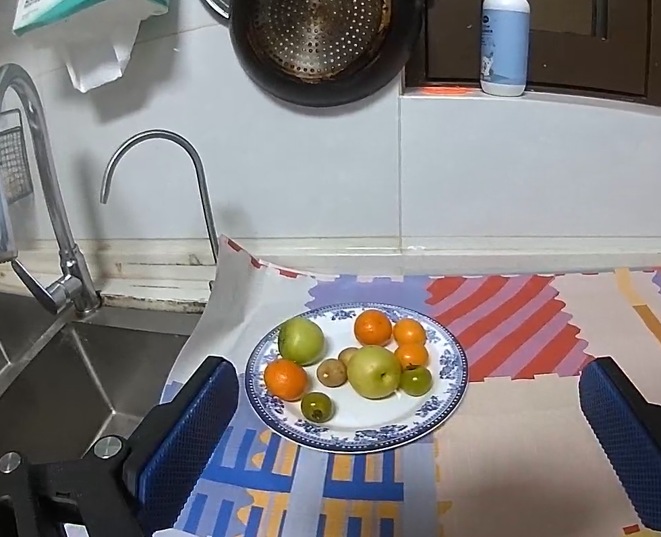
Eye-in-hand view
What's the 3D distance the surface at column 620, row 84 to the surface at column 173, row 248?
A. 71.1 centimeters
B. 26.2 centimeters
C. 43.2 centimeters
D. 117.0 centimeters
A
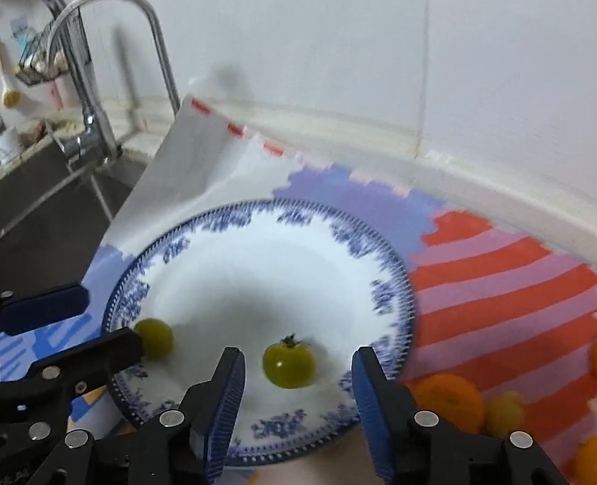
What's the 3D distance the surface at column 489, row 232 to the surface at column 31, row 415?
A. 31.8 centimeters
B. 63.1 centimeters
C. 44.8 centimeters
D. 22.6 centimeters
A
